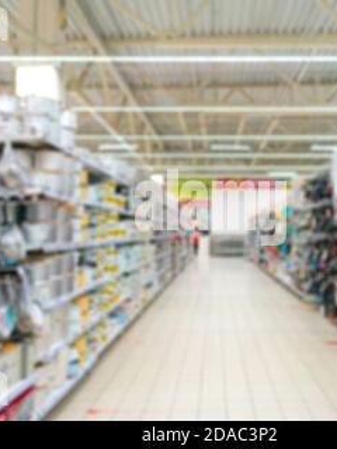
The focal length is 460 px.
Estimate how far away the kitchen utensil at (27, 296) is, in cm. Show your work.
Edges: (22, 266), (31, 333)
Physical span ≈ 37.2 cm
Apparent span = √((31 − 22)² + (333 − 266)²) = 68 px
Depth = focal length × physical span / apparent span = 460 × 37.2 / 68 = 251.6 cm
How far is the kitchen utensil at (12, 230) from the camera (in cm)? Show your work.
Edges: (6, 201), (6, 265)
Physical span ≈ 34.0 cm
Apparent span = 265 − 201 = 64 px
Depth = focal length × physical span / apparent span = 460 × 34.0 / 64 = 244.4 cm
